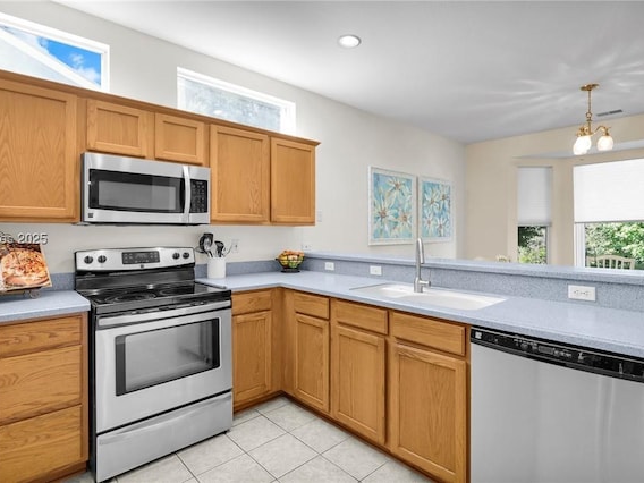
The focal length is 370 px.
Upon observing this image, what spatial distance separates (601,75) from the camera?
3393 mm

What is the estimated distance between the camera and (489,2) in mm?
2362

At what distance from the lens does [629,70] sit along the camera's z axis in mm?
3305

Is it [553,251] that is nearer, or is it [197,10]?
[197,10]

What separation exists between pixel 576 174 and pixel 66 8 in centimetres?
618

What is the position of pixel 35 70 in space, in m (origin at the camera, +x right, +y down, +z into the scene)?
(-1.85, -1.10, 2.39)

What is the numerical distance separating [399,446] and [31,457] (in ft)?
5.98

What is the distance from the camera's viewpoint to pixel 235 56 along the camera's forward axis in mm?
3081

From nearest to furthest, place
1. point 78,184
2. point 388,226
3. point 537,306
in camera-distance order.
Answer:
1. point 537,306
2. point 78,184
3. point 388,226

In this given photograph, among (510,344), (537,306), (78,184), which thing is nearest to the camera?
(510,344)

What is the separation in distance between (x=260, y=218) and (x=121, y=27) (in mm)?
1671

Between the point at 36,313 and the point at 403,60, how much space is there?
10.2 feet

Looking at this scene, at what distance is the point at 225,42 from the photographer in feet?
9.36

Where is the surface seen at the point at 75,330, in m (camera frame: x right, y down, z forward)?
(-1.26, 0.45, 1.88)

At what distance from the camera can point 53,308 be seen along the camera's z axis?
181cm

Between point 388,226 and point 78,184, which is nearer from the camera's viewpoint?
point 78,184

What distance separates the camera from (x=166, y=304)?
2.13 meters

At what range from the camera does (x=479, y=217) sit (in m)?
6.11

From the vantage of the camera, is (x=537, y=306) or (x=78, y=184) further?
(x=78, y=184)

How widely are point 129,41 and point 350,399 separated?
2906 mm

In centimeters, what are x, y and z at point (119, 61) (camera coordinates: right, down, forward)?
(-144, -128, 262)

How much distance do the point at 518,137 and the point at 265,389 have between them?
518 centimetres

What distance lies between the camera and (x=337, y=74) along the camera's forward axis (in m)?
3.40
